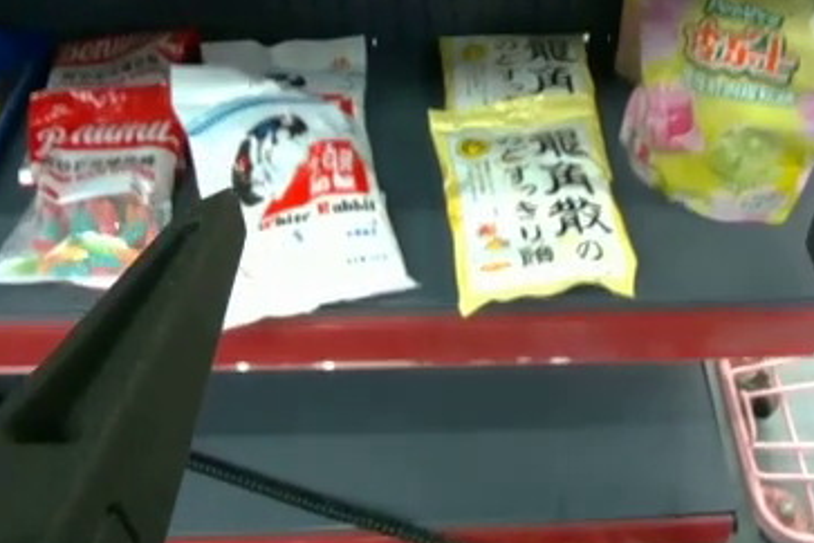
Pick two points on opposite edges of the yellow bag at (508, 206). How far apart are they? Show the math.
Physical size ≈ 12.0 cm
Edges: (449, 216), (609, 190)
Size in pixels = sqrt((609 - 449)^2 + (216 - 190)^2) = 162 px
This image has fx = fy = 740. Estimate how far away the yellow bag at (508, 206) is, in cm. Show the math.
Distance from the camera = focal length * physical size / size in pixels = 740 * 12.0 / 162 = 54.8 cm
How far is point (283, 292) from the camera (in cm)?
47.7
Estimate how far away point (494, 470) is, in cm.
82.3
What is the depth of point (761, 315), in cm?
52.4
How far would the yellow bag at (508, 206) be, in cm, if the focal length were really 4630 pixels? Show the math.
Distance from the camera = focal length * physical size / size in pixels = 4630 * 12.0 / 162 = 343.0 cm
